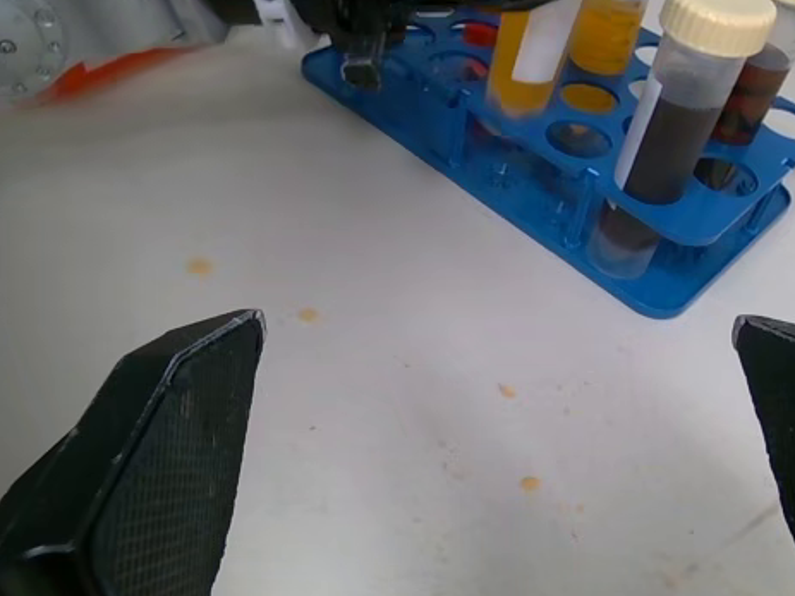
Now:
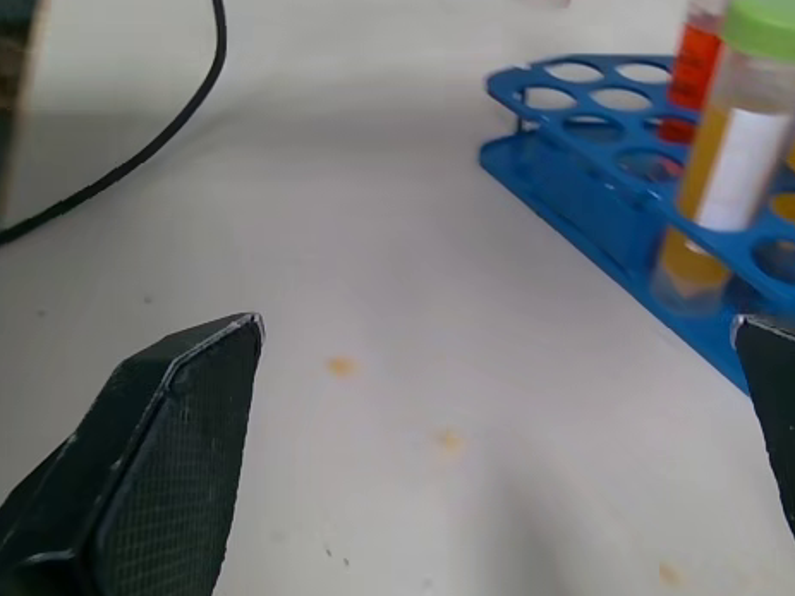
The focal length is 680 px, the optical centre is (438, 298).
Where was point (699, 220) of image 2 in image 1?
[505, 112]
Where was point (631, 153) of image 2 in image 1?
[442, 57]
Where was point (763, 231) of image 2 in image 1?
[556, 117]
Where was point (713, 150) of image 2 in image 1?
[509, 49]
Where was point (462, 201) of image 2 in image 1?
[293, 111]
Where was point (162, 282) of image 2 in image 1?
[2, 212]
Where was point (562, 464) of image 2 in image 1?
[412, 326]
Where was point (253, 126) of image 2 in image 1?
hidden
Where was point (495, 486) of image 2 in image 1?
[359, 351]
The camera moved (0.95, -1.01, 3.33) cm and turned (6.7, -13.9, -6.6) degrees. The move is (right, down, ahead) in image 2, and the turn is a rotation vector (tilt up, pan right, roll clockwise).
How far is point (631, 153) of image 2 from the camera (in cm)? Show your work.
Match in image 1: (442, 57)
Lens distortion: small
With the camera's turn undone = (442, 57) rotated by (-6.7, 13.9, 6.6) degrees = (631, 148)
Shift in y = 148 - 153 = -5 px, too small to triangulate
Depth by eye ≈ 27.6 cm
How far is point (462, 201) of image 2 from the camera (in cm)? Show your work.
Match in image 1: (293, 111)
Lens distortion: small
With the camera's turn undone = (293, 111) rotated by (-6.7, 13.9, 6.6) degrees = (478, 192)
Shift in x = 478 - 462 = 16 px
Pixels from centre = 478 - 438 = 40 px
Depth = (focal length * move right - pixels from centre * move ahead) / shift = (680 * 0.95 - 40 * 3.33) / 16 = (646 - 133.2) / 16 = 512.8 / 16 = 32.0 cm
